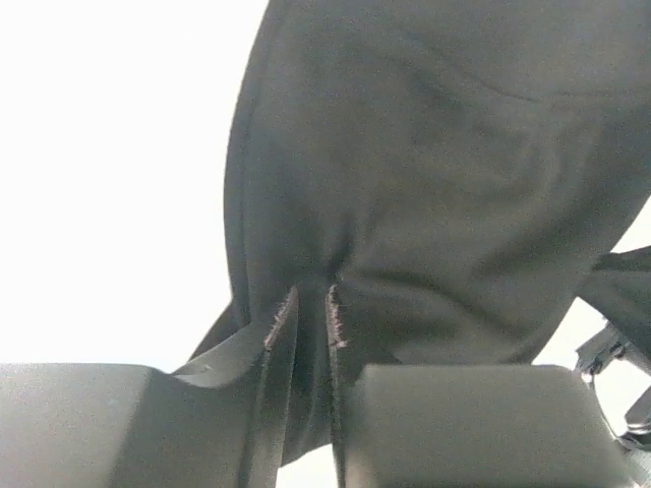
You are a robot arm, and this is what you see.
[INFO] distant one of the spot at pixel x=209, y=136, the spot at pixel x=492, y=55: The spot at pixel x=492, y=55.
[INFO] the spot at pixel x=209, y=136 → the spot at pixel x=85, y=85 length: 1.4 inches.
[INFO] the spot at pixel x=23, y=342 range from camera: 5.1 inches.
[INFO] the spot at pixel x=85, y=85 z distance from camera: 4.1 inches.
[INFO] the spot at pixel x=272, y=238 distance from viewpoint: 5.8 inches.
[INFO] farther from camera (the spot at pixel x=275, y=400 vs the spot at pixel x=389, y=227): The spot at pixel x=389, y=227.
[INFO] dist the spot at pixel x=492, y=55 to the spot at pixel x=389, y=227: 3.2 inches.
